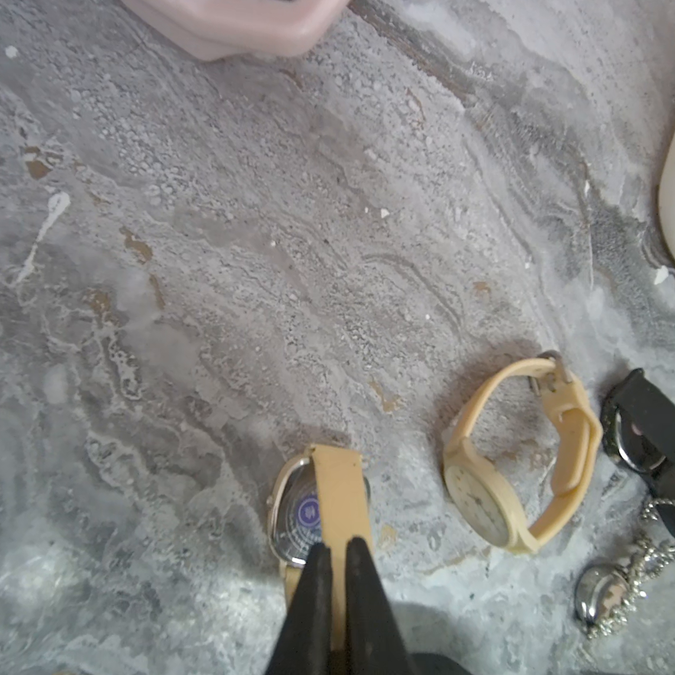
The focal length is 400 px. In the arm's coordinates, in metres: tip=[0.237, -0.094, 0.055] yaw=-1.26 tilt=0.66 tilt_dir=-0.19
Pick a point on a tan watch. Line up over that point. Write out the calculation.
Tan watch: at (482, 493)
Where the gripper would land: (302, 511)
Error right in the image ≈ 0.057 m
Error up in the image ≈ 0.004 m
Image right, in the arm's axes = (cos(yaw), sin(yaw)) = (cos(-1.26), sin(-1.26)) = (0.306, -0.952)
Image up, in the arm's axes = (-sin(yaw), cos(yaw)) = (0.952, 0.306)
Move = error right · image right + error up · image up = 0.057 · (0.306, -0.952) + 0.004 · (0.952, 0.306) = (0.021, -0.053) m
New position = tip + move = (0.237, -0.094) + (0.021, -0.053) = (0.258, -0.147) m
Length of the move = √(0.021² + (-0.053)²) = 0.057 m
Already lined up (within 0.02 m)? 0.057 ≥ 0.02, so no
